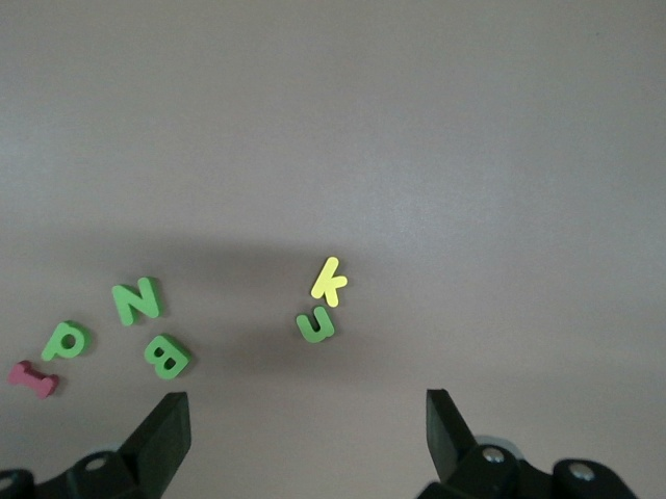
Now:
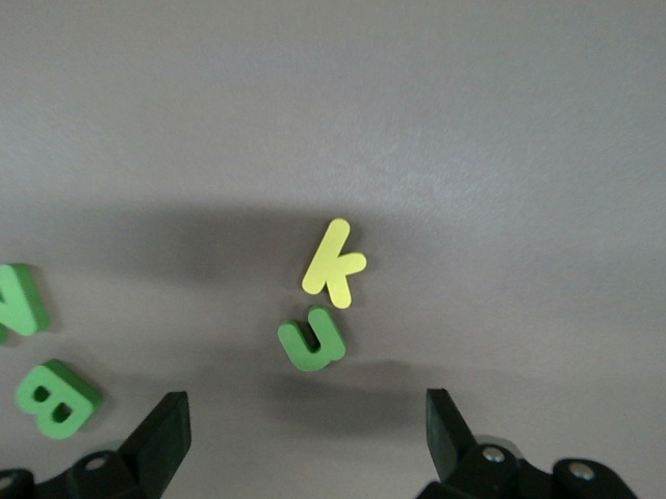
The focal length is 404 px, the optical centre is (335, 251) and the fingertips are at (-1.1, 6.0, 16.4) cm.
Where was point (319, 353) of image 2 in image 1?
[319, 332]
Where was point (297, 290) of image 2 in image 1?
[308, 296]
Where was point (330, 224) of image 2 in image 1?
[327, 259]
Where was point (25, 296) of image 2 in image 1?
[154, 296]
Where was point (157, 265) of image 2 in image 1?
[225, 279]
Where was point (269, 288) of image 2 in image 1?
[291, 294]
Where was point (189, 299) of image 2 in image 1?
[244, 299]
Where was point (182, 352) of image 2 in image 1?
[238, 330]
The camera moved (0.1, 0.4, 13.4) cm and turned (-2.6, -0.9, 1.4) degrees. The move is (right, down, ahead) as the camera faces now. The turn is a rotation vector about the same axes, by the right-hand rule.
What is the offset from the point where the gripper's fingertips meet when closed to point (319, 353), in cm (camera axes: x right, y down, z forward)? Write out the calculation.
Match in image 1: (319, 332)
Lens distortion: small
With the camera's turn undone = (319, 332) rotated by (2.6, 0.9, -1.4) degrees = (327, 313)
Parallax in y = 313 - 353 = -40 px
Pixels from centre = 313 - 251 = 62 px
Depth = (focal length * move down - pixels from centre * move ahead) / parallax = (404 * 0.4 - 62 * 13.4) / (-40) = (161.6 - 830.8) / (-40) = -669.2 / (-40) = 16.7 cm
Right of the camera = (x - centre x) * depth / focal length = (319 - 335) * 16.7 / 404 = -0.7 cm
Down from the camera = (y - centre y) * depth / focal length = (353 - 251) * 16.7 / 404 = 4.2 cm
Offset = (right, down, depth) - fingertips = (-0.7, 4.2, 16.7) - (-1.1, 6.0, 16.4) = (0.4, -1.8, 0.3) cm
Between the fingers? maybe
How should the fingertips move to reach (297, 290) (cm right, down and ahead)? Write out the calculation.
Match in image 1: (308, 296)
Lens distortion: small
With the camera's turn undone = (308, 296) rotated by (2.6, 0.9, -1.4) degrees = (315, 278)
Parallax in x = 315 - 297 = 18 px
Pixels from centre = 315 - 335 = -20 px
Depth = (focal length * move right - pixels from centre * move ahead) / parallax = (404 * 0.1 - (-20) * 13.4) / 18 = (40.4 - (-268)) / 18 = 308.4 / 18 = 17.1 cm
Right of the camera = (x - centre x) * depth / focal length = (297 - 335) * 17.1 / 404 = -1.6 cm
Down from the camera = (y - centre y) * depth / focal length = (290 - 251) * 17.1 / 404 = 1.7 cm
Offset = (right, down, depth) - fingertips = (-1.6, 1.7, 17.1) - (-1.1, 6.0, 16.4) = (-0.5, -4.3, 0.7) cm
Between the fingers? no
